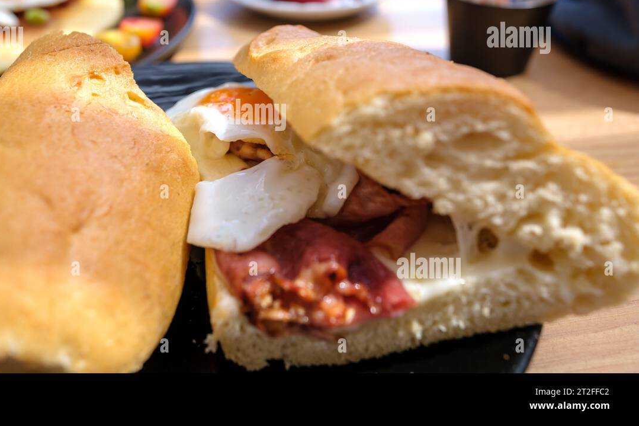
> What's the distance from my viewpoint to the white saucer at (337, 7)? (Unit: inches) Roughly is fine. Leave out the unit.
26
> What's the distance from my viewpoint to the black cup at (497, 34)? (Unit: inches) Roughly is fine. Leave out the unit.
23
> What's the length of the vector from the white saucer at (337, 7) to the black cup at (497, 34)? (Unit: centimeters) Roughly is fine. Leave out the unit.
13
